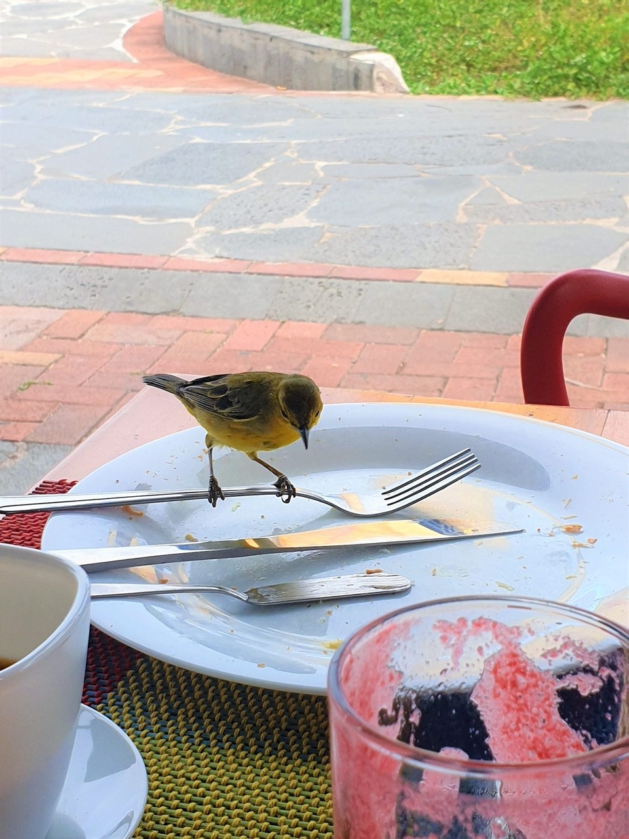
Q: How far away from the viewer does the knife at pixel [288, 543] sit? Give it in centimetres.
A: 61.2 centimetres.
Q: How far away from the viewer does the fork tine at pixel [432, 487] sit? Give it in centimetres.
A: 67.7 centimetres.
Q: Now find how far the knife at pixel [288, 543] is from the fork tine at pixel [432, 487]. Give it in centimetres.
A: 9.1 centimetres.
